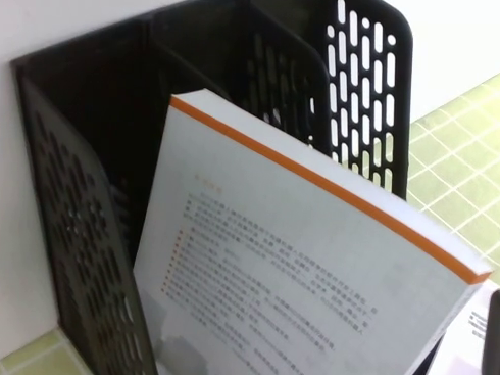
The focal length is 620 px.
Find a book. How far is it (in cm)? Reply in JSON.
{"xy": [298, 288], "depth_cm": 37.0}
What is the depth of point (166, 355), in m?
0.467
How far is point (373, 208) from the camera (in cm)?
32.8
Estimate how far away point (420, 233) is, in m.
0.320
